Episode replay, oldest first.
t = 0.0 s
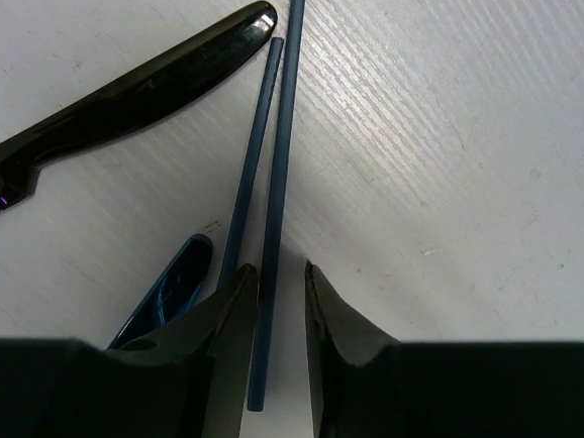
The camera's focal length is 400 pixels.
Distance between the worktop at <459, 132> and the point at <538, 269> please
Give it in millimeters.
66 mm
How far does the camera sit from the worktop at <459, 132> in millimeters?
141 mm
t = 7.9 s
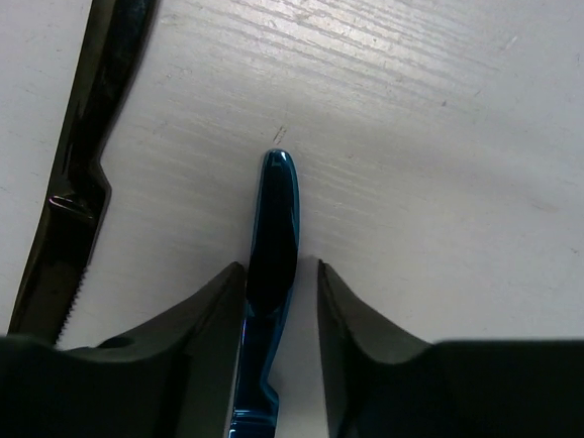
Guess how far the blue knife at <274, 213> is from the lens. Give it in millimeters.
139 mm
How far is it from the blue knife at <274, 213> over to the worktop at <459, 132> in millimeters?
71 mm
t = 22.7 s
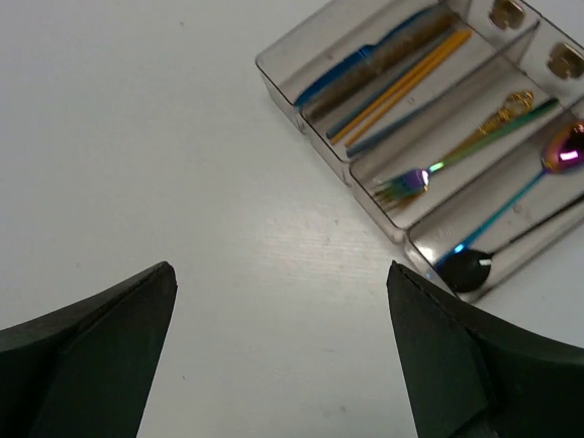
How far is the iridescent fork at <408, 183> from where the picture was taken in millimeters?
398 mm
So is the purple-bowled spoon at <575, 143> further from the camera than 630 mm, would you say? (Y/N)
N
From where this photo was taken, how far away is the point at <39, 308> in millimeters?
447 mm
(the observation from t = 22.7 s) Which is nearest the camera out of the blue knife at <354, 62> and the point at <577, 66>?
the point at <577, 66>
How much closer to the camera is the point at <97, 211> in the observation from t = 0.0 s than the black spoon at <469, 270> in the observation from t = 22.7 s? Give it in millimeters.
216 mm
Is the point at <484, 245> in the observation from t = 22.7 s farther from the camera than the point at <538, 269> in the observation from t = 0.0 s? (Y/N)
Y
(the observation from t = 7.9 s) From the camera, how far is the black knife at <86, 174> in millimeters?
136 mm
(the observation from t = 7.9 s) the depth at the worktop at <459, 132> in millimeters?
138 mm
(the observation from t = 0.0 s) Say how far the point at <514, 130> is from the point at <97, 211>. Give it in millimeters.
153 mm
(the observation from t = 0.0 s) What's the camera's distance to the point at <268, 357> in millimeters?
159 mm
